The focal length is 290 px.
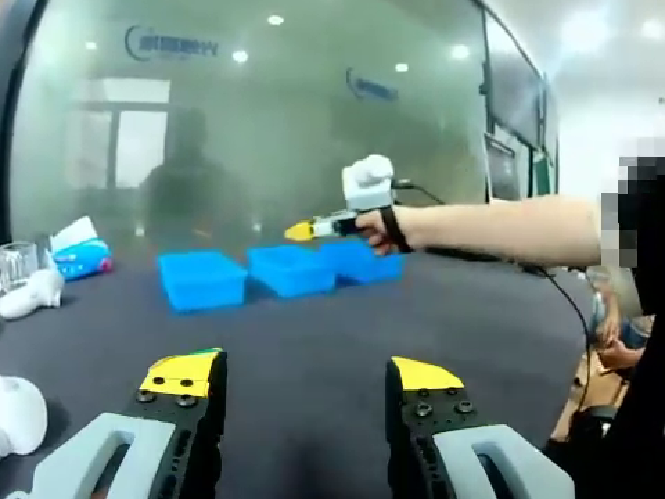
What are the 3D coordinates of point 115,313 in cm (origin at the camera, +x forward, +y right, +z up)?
(37.2, -34.8, -10.9)

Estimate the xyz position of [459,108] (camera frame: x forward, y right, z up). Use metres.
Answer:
(1.131, 0.585, 0.625)

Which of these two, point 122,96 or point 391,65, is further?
point 391,65

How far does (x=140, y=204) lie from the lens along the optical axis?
1.817 ft

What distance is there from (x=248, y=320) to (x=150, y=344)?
0.504 ft

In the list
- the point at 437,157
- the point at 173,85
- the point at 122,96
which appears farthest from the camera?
the point at 437,157

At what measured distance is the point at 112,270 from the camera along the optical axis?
52.9 cm

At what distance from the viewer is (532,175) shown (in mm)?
1268

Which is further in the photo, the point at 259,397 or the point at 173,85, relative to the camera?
the point at 173,85

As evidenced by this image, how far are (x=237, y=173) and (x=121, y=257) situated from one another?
1.140 ft

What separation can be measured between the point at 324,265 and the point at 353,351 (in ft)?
0.662

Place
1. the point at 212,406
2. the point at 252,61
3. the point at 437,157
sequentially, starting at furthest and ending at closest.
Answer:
1. the point at 437,157
2. the point at 252,61
3. the point at 212,406

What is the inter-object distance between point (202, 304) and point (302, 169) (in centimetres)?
49.2

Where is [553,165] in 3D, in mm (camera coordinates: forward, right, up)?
(1167, 1167, 417)

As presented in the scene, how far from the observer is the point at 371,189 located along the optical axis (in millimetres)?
424

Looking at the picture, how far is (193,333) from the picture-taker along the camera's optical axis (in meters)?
0.359

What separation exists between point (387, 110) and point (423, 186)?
310 millimetres

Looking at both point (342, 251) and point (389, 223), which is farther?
point (342, 251)

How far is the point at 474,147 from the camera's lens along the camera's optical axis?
1.220 metres

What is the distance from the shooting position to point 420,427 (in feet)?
0.219

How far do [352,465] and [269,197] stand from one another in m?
0.653

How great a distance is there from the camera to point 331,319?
457 millimetres

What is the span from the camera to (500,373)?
27.4 centimetres
